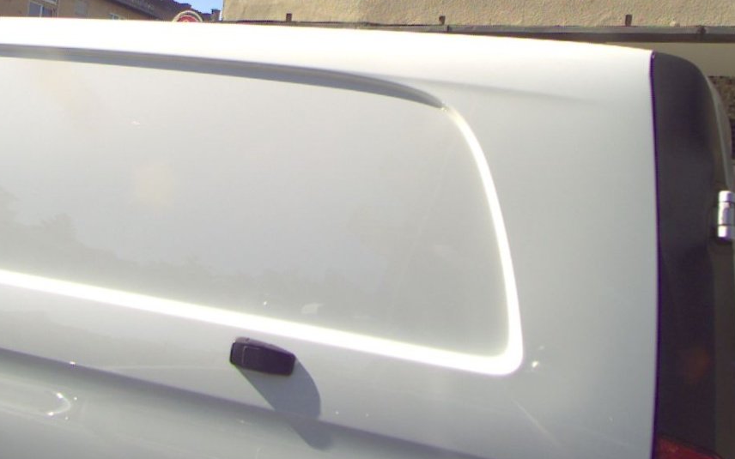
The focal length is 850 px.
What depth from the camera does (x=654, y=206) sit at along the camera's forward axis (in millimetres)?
1233

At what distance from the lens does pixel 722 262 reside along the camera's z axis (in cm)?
133

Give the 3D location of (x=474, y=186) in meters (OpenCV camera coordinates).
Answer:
(0.15, -0.06, 1.29)

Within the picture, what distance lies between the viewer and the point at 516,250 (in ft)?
4.91

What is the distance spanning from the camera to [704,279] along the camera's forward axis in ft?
4.55

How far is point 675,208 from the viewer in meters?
1.22

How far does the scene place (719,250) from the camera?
1.35 meters

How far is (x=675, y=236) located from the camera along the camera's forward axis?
1.42 metres

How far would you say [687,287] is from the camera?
1.38 m

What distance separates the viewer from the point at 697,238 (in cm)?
134
